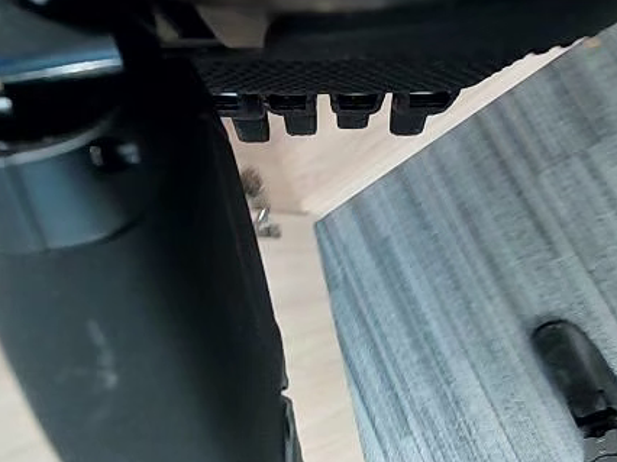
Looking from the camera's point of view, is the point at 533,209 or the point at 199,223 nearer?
the point at 199,223

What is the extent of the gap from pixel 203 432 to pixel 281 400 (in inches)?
0.79

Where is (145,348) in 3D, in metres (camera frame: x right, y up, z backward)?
(-0.019, -0.014, -0.054)

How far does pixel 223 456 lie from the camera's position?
6.3cm

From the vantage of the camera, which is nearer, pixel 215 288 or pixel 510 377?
pixel 215 288

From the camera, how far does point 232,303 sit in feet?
0.202

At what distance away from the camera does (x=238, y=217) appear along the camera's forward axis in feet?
0.216

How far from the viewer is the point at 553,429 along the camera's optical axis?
0.522 m

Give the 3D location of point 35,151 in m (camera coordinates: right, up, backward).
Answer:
(-0.026, 0.008, -0.043)

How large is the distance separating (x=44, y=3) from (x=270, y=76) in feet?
0.113

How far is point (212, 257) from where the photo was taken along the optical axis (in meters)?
0.058

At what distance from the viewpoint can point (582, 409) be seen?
48.3 centimetres

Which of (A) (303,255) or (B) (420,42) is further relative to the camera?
(A) (303,255)

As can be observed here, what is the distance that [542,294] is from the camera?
1.748 ft

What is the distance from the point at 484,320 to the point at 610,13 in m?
0.574

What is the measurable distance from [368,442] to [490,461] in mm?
183

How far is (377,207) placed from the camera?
673mm

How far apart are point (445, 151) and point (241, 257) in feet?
1.944

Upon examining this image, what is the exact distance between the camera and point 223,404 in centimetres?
6.1

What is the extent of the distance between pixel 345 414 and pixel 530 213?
373 mm

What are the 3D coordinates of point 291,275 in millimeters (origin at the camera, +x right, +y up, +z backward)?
(-23, -62, -611)
